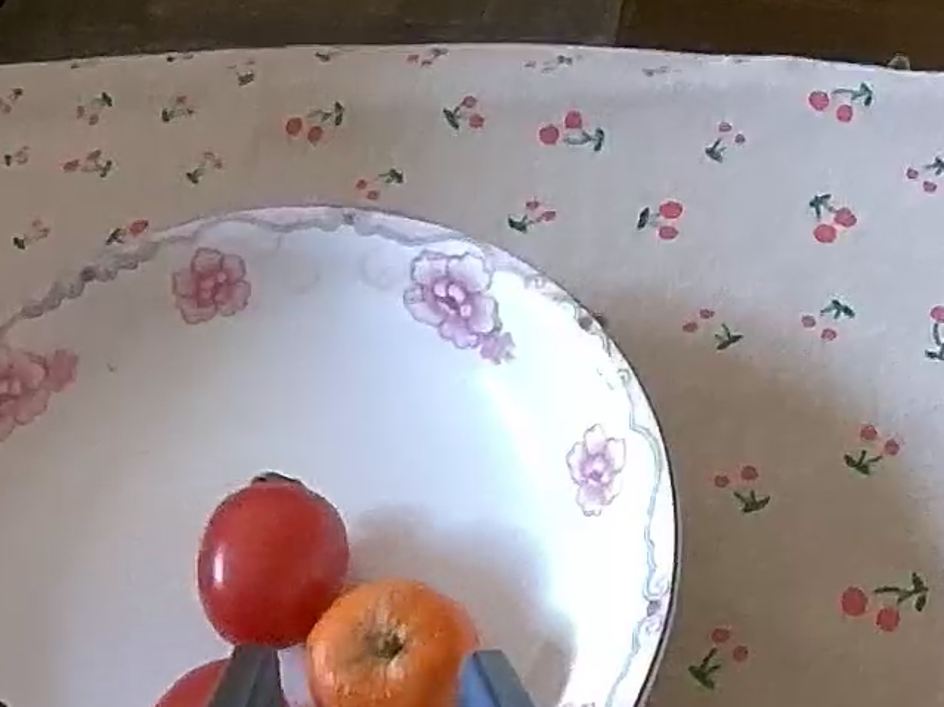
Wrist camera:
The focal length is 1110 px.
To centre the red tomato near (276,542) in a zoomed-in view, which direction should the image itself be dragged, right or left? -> right
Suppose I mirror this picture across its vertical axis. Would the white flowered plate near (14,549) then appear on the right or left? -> right
